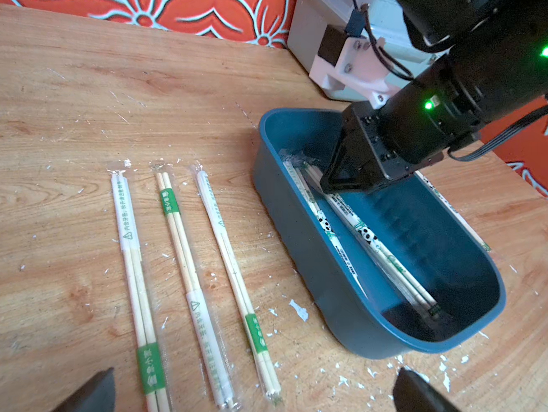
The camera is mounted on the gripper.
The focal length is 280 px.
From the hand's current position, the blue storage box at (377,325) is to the right.
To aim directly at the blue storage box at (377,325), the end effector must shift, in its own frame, down.
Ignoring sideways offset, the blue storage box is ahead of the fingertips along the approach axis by 7 centimetres.
